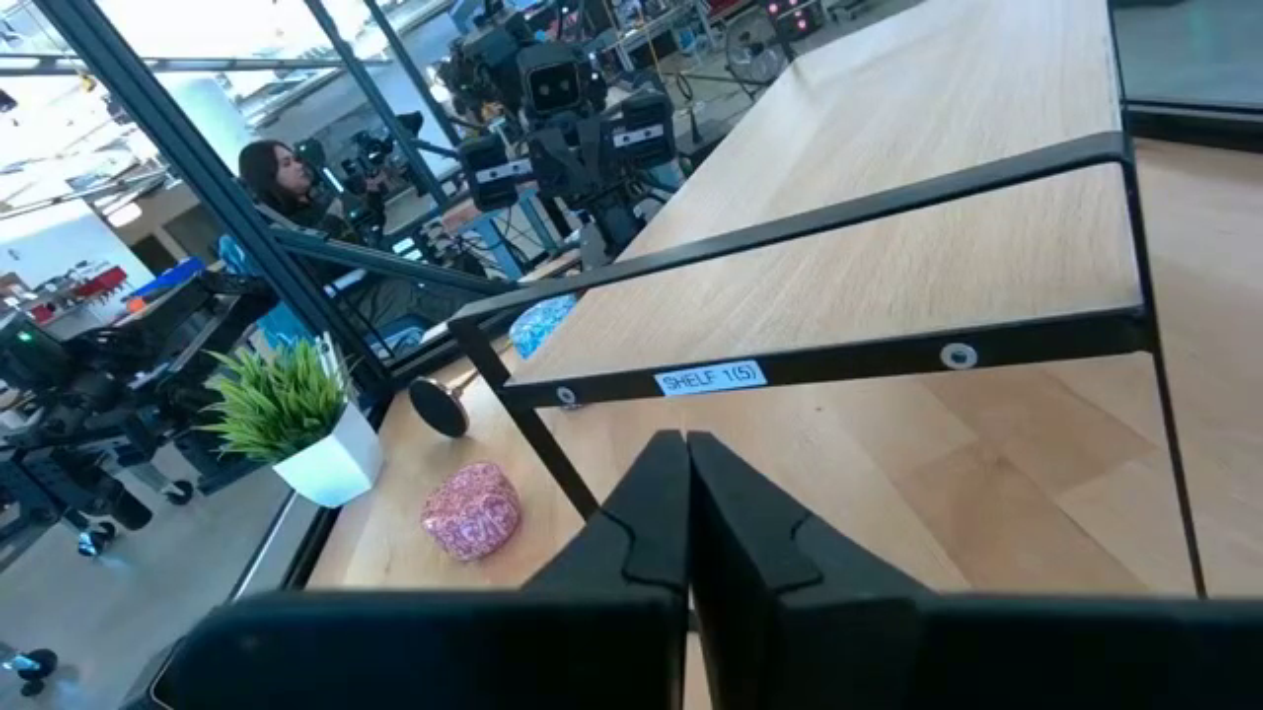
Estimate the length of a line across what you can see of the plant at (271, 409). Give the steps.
Physical span ≈ 8.6 cm
Edges: (265, 362), (279, 459)
Span in pixels = sqrt((279 - 265)^2 + (459 - 362)^2) = 98 px
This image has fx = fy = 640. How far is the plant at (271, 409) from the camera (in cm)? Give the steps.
Distance from the camera = focal length * physical span / span in pixels = 640 * 8.6 / 98 = 56.2 cm
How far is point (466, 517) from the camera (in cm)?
40.4
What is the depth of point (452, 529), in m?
0.40
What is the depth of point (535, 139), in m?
0.55
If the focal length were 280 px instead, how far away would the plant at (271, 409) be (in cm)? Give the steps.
Distance from the camera = focal length * physical span / span in pixels = 280 * 8.6 / 98 = 24.6 cm
